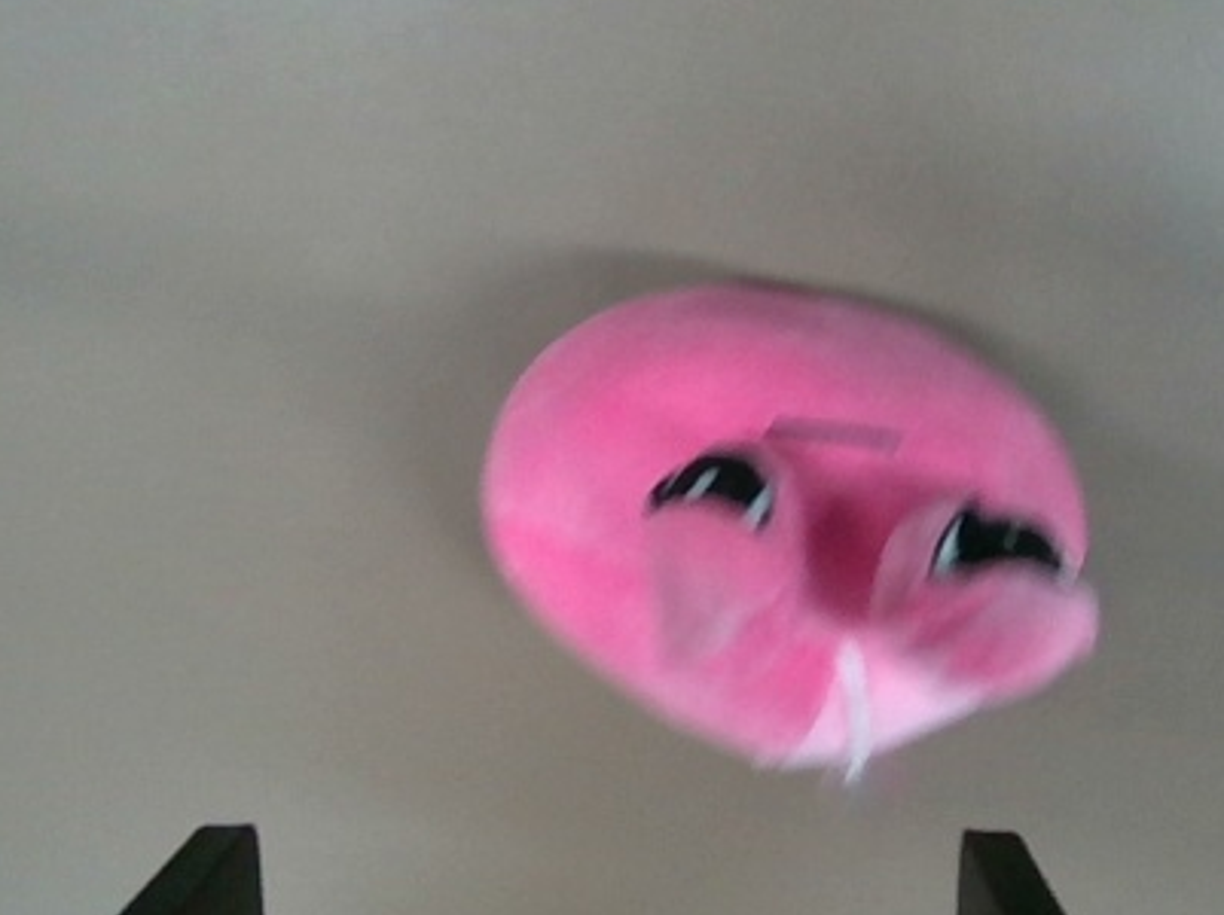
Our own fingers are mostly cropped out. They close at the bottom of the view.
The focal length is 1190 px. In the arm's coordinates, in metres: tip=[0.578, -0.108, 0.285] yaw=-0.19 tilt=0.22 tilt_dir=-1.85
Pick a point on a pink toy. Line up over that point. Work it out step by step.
Pink toy: at (773, 501)
Spot straight below the gripper: (656, 503)
Offset right in the image ≈ 0.030 m
Offset up in the image ≈ 0.013 m
Image right, in the arm's axes = (cos(yaw), sin(yaw)) = (cos(-0.19), sin(-0.19)) = (0.982, -0.189)
Image up, in the arm's axes = (-sin(yaw), cos(yaw)) = (0.189, 0.982)
Move = offset right × image right + offset up × image up = 0.030 × (0.982, -0.189) + 0.013 × (0.189, 0.982) = (0.032, 0.007) m
Target = tip + move = (0.578, -0.108) + (0.032, 0.007) = (0.610, -0.101) m
Length of the move = √(0.032² + 0.007²) = 0.033 m
Lined up before moving (within 0.02 m)? 0.033 ≥ 0.02, so no
